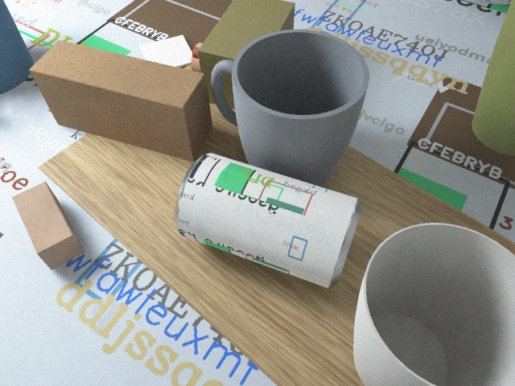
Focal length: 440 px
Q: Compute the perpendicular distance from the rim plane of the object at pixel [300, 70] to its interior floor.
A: About 9.3 centimetres.
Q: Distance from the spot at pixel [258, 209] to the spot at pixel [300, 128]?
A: About 6.2 centimetres.
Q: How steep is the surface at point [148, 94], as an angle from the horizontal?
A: About 2°.
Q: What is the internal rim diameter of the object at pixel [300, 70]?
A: About 9.1 centimetres.
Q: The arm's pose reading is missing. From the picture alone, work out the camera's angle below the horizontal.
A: About 55°.
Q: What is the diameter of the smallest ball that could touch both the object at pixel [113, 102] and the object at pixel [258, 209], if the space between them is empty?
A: About 3.6 centimetres.
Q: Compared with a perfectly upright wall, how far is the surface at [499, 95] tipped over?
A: About 8°.
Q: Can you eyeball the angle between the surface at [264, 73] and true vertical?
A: About 3°.
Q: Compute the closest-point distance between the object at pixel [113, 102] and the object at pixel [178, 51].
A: About 5.1 centimetres.
